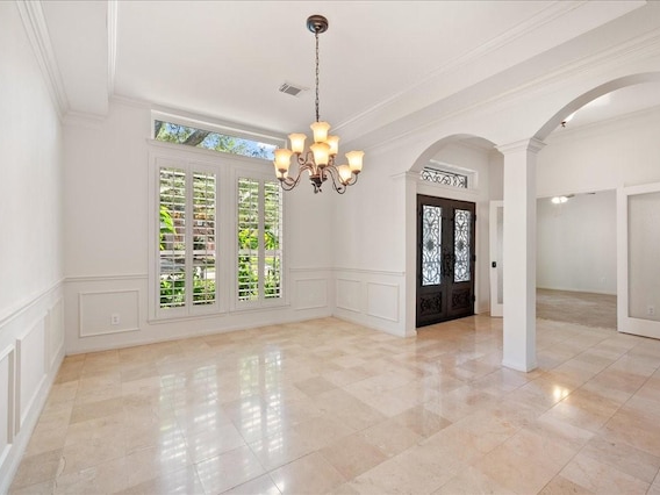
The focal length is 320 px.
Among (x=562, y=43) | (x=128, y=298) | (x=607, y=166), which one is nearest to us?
(x=562, y=43)

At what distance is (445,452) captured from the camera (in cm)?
206

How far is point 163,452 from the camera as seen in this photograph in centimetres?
211

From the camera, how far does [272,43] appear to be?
3105 millimetres

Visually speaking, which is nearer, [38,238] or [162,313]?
[38,238]

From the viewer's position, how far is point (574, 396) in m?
2.80

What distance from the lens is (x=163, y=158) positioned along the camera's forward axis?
455cm

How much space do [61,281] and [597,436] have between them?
17.2ft

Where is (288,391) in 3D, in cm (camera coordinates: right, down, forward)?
(-38, 133, 299)

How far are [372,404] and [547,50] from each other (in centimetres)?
336

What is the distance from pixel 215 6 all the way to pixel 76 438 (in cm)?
343

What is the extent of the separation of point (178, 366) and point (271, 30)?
3.56m

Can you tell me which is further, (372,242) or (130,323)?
(372,242)

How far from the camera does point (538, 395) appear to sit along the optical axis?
2.84 metres

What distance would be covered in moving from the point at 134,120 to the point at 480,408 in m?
5.23

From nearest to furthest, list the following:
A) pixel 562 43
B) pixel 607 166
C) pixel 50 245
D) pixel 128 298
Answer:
pixel 562 43 < pixel 50 245 < pixel 128 298 < pixel 607 166

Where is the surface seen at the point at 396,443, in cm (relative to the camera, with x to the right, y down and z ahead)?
(46, 133, 218)

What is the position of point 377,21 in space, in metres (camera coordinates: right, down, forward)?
(0.41, -1.96, 2.77)

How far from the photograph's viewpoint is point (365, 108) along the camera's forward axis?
175 inches

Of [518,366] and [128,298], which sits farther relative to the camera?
[128,298]

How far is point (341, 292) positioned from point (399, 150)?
2.72m

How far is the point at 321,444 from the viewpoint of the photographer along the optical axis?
217 centimetres

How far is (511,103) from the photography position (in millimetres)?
3417
